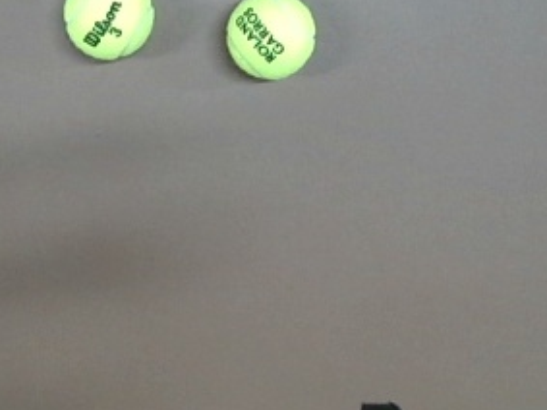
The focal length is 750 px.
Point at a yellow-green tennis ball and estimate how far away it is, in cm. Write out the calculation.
Position in the image: (269, 31)
Opposite edges: (227, 34), (314, 34)
Size in pixels = 314 − 227 = 87 px
Physical size ≈ 6.5 cm
Depth = focal length × physical size ÷ size in pixels = 750 × 6.5 ÷ 87 = 56.0 cm
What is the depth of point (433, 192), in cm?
63.8
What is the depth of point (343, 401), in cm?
67.1
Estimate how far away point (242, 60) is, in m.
0.57
